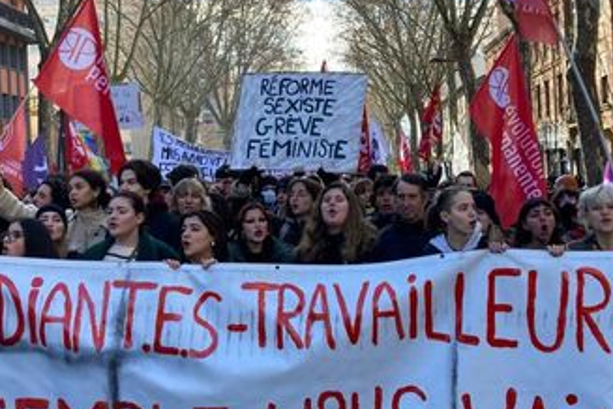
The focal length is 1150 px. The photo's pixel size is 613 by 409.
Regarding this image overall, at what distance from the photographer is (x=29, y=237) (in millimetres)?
5999

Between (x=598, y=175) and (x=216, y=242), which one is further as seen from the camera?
(x=598, y=175)

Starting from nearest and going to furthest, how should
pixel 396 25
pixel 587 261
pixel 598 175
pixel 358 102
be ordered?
pixel 587 261, pixel 358 102, pixel 598 175, pixel 396 25

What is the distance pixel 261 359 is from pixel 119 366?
1.92ft

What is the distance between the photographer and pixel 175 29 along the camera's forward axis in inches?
1557

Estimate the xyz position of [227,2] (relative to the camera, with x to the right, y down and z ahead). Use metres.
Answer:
(-2.92, -7.48, 42.65)

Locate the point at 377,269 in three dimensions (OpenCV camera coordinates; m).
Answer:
(0.30, 0.27, 4.76)

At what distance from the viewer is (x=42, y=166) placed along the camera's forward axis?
16810 millimetres

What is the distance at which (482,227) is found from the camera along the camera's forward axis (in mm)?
6437

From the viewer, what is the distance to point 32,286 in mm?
4854

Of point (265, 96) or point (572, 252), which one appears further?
point (265, 96)

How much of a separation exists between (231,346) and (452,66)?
3321 centimetres

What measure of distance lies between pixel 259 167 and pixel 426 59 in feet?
111

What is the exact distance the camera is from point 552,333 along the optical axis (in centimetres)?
451

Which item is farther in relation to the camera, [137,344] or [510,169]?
[510,169]

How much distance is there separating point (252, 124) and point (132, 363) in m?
6.44

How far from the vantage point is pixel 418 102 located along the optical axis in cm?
4547

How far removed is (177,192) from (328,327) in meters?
3.04

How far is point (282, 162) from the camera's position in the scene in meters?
11.0

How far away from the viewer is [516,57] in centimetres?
838

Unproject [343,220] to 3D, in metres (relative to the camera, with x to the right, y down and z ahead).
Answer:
(0.21, 0.09, 6.41)

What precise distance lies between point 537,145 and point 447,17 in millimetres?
19324

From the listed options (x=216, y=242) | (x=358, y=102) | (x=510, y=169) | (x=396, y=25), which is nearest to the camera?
(x=216, y=242)
